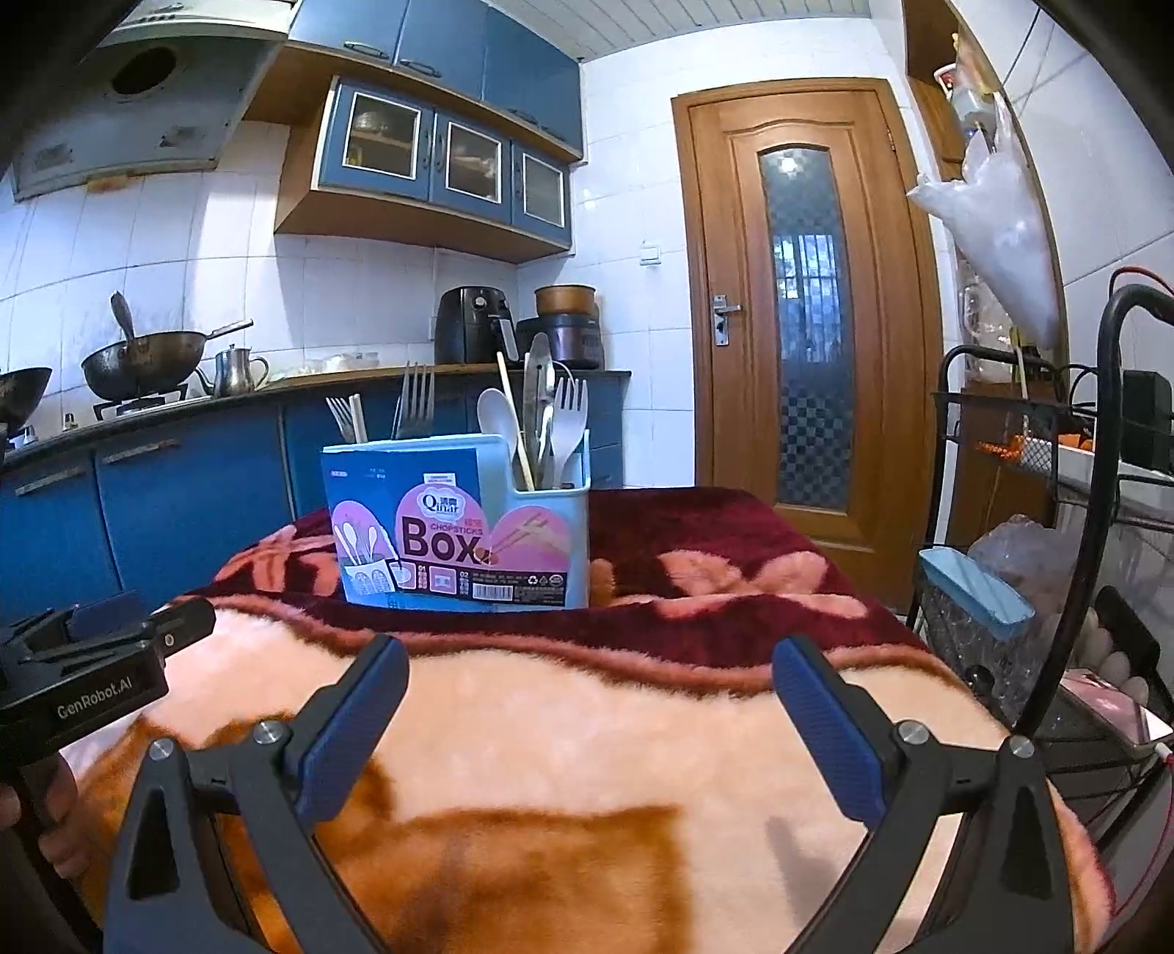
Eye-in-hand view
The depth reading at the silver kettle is 0.844 metres.
